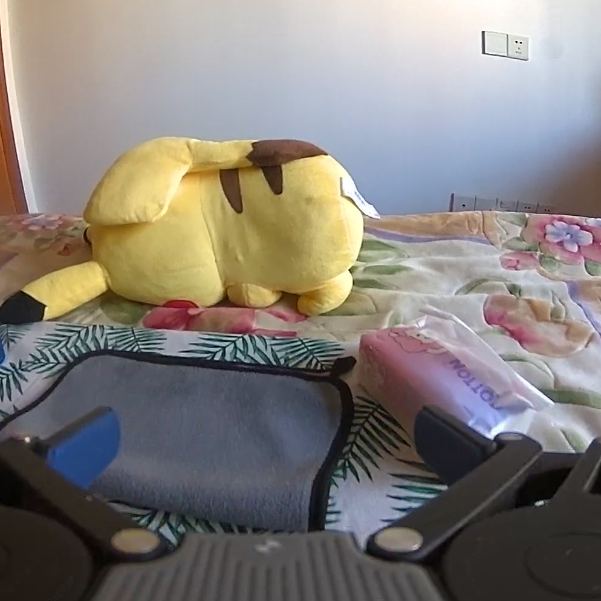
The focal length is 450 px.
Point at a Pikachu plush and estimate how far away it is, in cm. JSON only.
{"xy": [224, 234], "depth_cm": 55.5}
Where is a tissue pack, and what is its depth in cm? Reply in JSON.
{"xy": [442, 380], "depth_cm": 32.3}
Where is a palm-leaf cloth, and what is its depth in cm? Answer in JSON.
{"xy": [206, 346], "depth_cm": 47.9}
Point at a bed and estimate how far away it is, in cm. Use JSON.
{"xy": [569, 295], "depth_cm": 56.0}
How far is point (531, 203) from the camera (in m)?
1.365
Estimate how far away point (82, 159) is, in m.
1.619
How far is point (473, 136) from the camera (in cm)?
131.0
